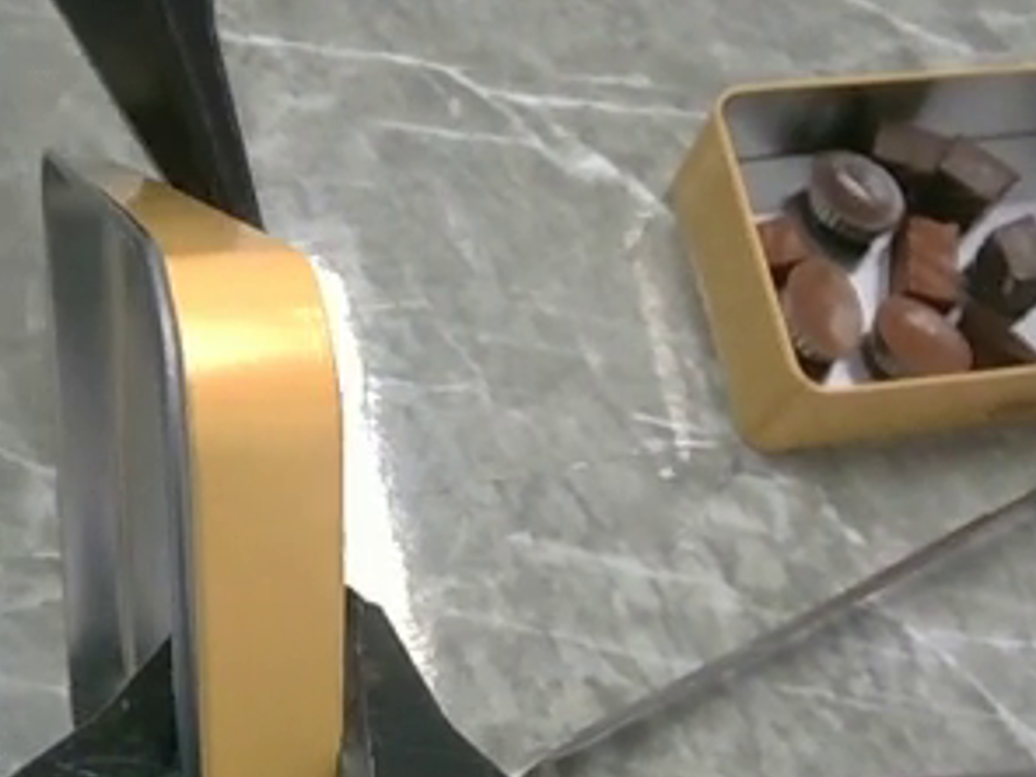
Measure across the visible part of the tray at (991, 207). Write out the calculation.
Actual size: about 12.6 cm
Edge pixels: (974, 68), (1019, 418)
Apparent size = sqrt((1019 - 974)^2 + (418 - 68)^2) = 353 px
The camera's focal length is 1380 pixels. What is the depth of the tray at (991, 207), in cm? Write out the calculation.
Depth = focal length * actual size / apparent size = 1380 * 12.6 / 353 = 49.3 cm
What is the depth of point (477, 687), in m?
0.431
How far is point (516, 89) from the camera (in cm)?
51.7
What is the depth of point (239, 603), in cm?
9.8
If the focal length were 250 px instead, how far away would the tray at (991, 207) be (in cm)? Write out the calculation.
Depth = focal length * actual size / apparent size = 250 * 12.6 / 353 = 8.9 cm
